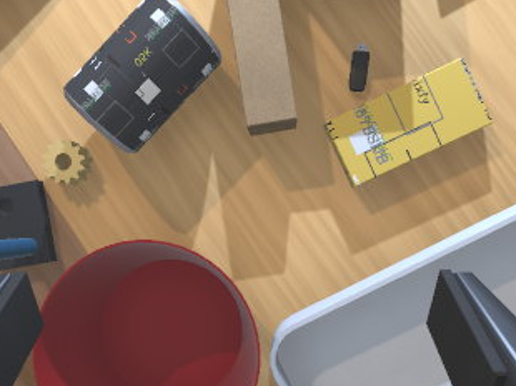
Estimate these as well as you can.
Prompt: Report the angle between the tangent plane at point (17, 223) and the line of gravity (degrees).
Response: 89

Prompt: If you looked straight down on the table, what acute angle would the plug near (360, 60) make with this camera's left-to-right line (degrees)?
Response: 83

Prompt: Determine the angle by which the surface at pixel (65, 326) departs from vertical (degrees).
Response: 13

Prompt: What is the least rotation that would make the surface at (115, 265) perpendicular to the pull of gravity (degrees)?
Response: 76

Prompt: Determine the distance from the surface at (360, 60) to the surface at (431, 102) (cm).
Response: 6.9

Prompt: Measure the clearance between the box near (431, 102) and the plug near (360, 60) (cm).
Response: 1.2

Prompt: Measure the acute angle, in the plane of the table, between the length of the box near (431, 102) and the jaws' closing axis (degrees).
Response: 25

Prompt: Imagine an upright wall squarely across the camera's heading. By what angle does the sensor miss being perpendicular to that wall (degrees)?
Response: 5

